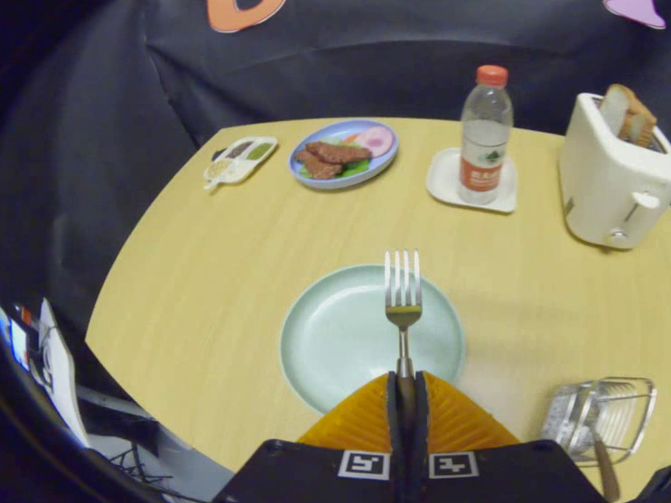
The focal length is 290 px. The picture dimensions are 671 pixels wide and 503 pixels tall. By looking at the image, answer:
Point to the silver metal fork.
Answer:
[403,300]

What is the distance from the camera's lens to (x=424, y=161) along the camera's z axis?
47.7cm

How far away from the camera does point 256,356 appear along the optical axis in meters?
0.342

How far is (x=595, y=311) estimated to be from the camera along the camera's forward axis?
23.4cm

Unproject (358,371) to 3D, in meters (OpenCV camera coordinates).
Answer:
(0.018, 0.149, 0.291)

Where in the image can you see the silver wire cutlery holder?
(605, 417)

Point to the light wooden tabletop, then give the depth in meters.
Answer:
(206, 277), 0.450 meters

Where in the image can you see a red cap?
[491, 75]

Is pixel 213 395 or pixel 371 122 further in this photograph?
pixel 371 122

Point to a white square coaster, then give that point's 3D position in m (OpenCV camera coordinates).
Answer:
(447,178), at (0.176, -0.137, 0.431)

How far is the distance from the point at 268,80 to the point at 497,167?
0.694 meters

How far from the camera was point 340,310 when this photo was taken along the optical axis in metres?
0.339

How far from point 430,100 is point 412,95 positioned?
47 mm

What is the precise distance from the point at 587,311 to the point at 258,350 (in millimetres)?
411

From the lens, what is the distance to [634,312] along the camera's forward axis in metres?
0.206

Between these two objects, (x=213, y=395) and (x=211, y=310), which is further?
(x=211, y=310)

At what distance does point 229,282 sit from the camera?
0.429m

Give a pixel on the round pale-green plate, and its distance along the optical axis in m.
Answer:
(333,340), 0.320 m

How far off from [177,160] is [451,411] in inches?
46.12

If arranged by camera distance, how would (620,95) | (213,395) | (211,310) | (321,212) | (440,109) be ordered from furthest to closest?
1. (440,109)
2. (321,212)
3. (211,310)
4. (213,395)
5. (620,95)

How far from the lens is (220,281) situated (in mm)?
435

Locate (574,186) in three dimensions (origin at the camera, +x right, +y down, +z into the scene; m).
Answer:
(0.310, -0.102, 0.280)

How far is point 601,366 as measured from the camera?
19.3 centimetres
